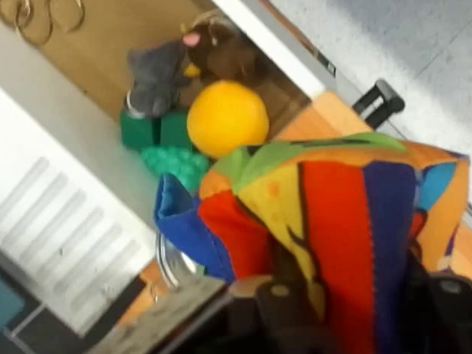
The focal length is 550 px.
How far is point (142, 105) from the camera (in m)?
0.444
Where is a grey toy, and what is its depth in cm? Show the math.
Position in the image: (154, 63)
Endpoints: (157, 46), (157, 117)
Span in the image = 117 − 46 = 71 px
Real span ≈ 5.5 cm
Depth = focal length × real span ÷ span in the image = 550 × 5.5 ÷ 71 = 42.6 cm
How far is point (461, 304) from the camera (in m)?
0.119
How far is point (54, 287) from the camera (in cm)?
45.5
